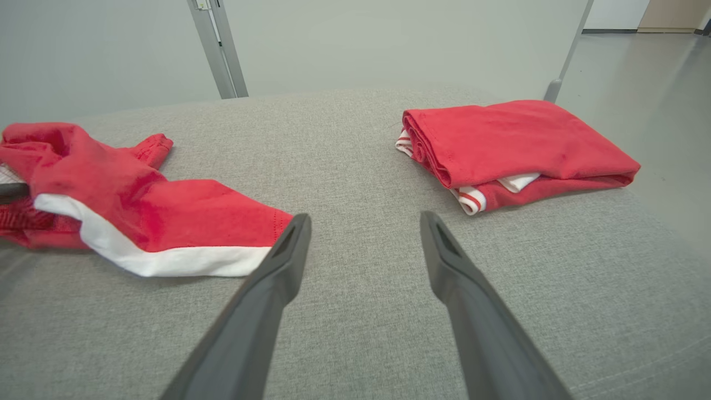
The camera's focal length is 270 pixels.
If I drew a straight line from the spot at pixel (165, 99) to the spot at pixel (78, 110), how long would it be? Report lengths in cm.
Somewhere around 23.8 cm.
What distance is the spot at pixel (174, 266) from the camera at? Report lengths in cm.
18.1 cm or so.
Check whether the distance from the camera to the spot at pixel (515, 256) is below 30 cm. True or false?
true
